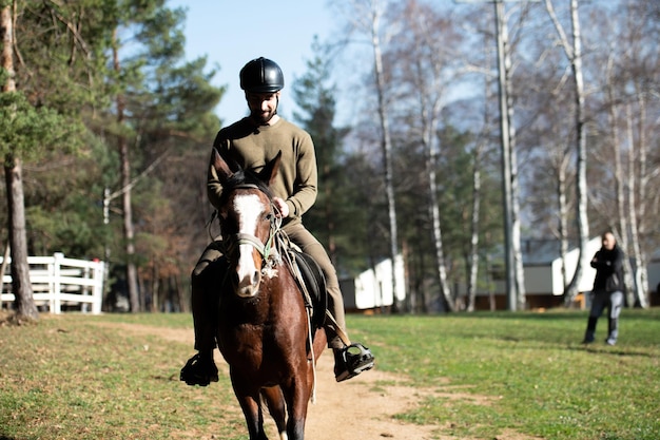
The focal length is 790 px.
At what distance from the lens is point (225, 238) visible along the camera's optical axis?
5.76 meters

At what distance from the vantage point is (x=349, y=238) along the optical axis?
53.2m

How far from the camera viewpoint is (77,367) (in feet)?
40.9

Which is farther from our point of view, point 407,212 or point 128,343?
point 407,212

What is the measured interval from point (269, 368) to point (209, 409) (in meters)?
4.80

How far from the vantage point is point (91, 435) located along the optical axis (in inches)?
329

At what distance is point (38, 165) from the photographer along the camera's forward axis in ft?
89.4

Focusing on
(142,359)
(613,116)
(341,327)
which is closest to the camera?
(341,327)

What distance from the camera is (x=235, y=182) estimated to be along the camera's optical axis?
237 inches

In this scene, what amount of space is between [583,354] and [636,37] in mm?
22818

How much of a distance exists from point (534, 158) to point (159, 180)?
903 inches

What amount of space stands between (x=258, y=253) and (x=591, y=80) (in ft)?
122

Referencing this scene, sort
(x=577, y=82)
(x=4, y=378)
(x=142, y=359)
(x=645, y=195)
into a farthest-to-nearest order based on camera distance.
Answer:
(x=645, y=195)
(x=577, y=82)
(x=142, y=359)
(x=4, y=378)

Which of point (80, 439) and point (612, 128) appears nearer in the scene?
point (80, 439)

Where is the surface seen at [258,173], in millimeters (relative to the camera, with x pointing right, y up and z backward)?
(-555, 362, -6191)

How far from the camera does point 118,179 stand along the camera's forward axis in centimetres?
4350

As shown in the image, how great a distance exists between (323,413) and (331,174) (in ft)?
136

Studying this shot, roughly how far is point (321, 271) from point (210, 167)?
1359mm

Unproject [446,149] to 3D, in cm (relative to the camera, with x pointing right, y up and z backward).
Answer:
(832, 505, -5675)

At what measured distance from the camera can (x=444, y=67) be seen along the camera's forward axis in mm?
40500

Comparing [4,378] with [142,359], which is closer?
[4,378]

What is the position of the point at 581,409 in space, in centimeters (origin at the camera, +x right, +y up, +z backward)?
(340, -256, -1073)

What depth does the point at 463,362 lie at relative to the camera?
1594 centimetres
